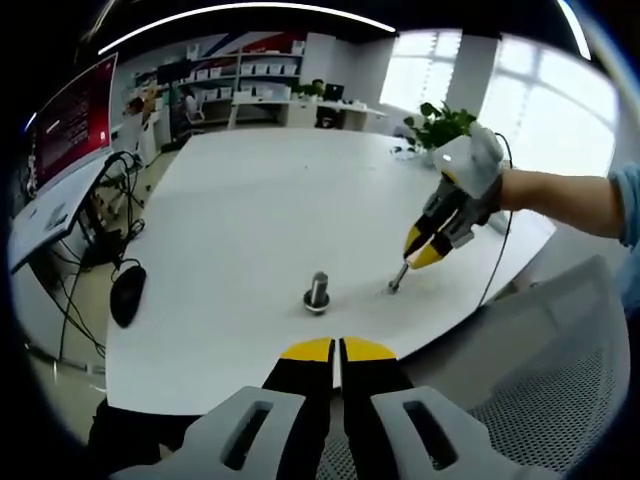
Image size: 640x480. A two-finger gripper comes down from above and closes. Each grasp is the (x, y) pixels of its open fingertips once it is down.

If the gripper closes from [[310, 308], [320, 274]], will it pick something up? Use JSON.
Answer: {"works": true}

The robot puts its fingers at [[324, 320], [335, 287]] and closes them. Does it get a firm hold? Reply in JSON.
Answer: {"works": false, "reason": "slips"}

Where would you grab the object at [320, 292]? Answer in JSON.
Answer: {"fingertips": [[301, 286], [335, 297]]}

